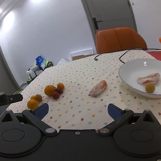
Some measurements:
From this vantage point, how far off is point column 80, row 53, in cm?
173.2
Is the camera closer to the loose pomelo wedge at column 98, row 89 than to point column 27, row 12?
Yes
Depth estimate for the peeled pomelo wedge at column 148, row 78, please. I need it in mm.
207
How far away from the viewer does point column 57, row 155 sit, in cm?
3.4
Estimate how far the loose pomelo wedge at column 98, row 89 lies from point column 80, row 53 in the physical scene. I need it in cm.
158.3
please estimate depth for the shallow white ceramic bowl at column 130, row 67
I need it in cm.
28.3
